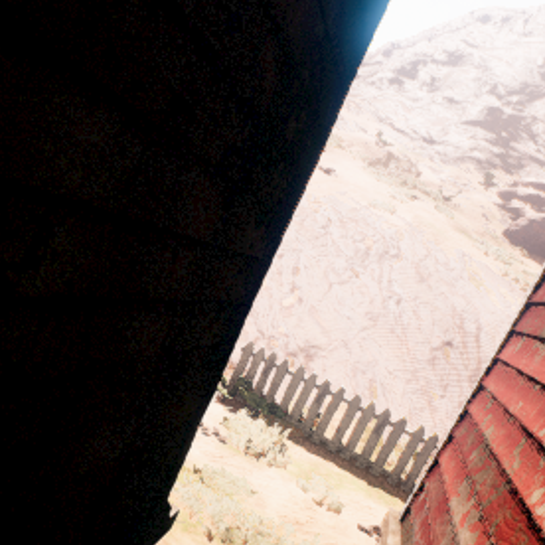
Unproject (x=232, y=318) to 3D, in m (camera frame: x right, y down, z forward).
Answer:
(-0.20, 0.24, 3.06)

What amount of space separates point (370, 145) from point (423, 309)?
15.0 m

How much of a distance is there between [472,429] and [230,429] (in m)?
5.05

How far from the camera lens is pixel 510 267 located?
1830 centimetres

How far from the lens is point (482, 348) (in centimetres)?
1462

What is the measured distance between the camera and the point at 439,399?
1320 centimetres

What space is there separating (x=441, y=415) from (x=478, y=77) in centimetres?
2881

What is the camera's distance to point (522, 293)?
17.3 meters

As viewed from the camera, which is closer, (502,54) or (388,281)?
(388,281)

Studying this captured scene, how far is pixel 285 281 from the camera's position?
14117 mm

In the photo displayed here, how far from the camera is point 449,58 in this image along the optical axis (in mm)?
40700

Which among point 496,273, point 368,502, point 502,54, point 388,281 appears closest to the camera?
point 368,502

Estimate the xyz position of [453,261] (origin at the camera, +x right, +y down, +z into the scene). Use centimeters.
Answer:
(429, -7, 1686)

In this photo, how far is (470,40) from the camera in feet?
137

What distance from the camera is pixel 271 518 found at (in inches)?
245

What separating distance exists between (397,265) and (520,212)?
10975 millimetres

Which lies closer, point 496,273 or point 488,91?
point 496,273

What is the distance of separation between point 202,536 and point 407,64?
38.8 metres

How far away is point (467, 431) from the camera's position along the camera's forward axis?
14.8 feet

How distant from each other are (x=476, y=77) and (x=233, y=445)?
3368 centimetres

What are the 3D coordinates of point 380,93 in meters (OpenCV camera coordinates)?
(5.32, -8.99, 37.58)

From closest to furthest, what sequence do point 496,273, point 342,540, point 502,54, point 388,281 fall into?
point 342,540, point 388,281, point 496,273, point 502,54
